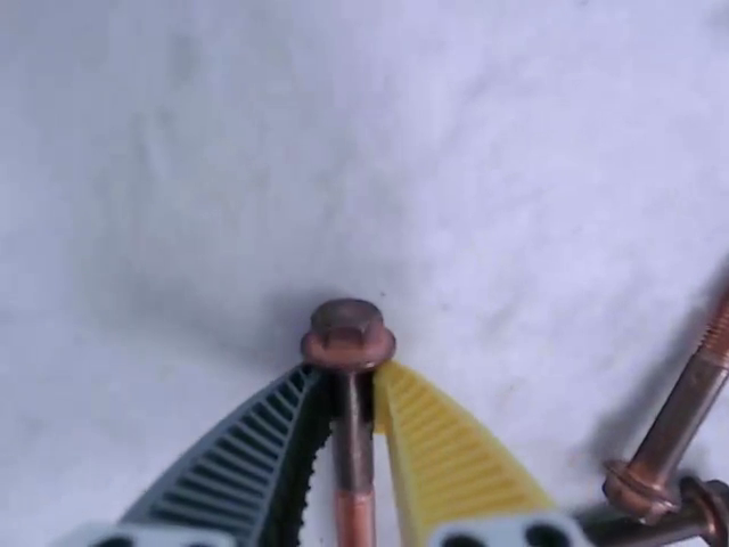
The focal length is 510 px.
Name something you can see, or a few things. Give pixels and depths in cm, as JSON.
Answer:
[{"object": "copper bolt", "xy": [350, 341], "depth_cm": 11.4}]

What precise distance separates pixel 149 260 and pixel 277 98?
4.7 centimetres

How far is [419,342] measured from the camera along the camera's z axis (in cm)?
13.6

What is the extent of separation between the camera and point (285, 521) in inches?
3.49

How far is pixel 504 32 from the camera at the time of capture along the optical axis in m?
0.118

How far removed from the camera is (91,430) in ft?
0.415

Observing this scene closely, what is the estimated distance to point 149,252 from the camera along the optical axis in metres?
0.119

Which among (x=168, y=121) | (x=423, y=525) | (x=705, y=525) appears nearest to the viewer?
(x=423, y=525)

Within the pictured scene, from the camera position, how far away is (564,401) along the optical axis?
14.8cm

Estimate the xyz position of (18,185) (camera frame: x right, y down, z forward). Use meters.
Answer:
(-0.073, -0.019, 0.108)

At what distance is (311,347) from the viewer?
0.115m

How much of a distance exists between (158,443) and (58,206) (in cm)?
6.2

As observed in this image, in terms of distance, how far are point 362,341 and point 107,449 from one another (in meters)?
0.071

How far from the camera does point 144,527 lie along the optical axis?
76 mm

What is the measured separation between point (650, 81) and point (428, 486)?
0.109 m

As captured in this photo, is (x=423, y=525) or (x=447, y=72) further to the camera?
(x=447, y=72)

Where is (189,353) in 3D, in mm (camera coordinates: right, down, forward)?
(-43, 19, 126)

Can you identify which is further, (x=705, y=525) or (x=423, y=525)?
(x=705, y=525)
